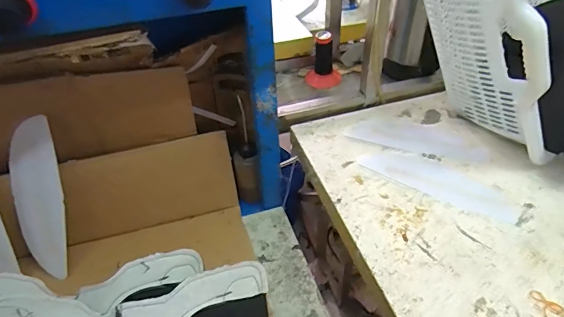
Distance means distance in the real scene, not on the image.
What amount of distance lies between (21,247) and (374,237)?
492mm

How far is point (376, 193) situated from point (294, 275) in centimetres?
16.2

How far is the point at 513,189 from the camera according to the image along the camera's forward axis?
56.1 centimetres

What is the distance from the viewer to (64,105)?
0.526 meters

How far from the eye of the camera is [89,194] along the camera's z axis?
574 mm

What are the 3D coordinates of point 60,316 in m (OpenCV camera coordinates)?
(-0.201, 0.143, 0.365)

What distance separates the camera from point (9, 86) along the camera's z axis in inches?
18.94

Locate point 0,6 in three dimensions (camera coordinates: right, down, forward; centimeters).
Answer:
(-23.9, -12.9, 34.3)

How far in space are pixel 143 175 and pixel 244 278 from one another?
0.291 m

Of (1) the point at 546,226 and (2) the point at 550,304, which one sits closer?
(2) the point at 550,304

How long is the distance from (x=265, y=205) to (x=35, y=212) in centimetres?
32.2

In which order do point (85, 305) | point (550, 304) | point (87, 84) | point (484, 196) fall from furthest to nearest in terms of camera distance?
point (484, 196) > point (87, 84) > point (550, 304) > point (85, 305)

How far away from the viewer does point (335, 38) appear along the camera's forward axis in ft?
2.705

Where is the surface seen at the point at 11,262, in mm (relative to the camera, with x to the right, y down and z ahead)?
(-385, 148, 575)

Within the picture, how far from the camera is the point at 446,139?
0.644m

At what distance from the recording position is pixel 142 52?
48.8 cm

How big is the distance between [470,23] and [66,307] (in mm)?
562

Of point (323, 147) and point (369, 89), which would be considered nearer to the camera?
point (323, 147)

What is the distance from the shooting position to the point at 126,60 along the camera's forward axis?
1.593 ft

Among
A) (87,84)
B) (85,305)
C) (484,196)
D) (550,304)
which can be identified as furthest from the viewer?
(484,196)

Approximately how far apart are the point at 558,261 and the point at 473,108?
0.855ft

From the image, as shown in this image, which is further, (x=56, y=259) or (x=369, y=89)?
(x=369, y=89)

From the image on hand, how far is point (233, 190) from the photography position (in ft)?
2.090
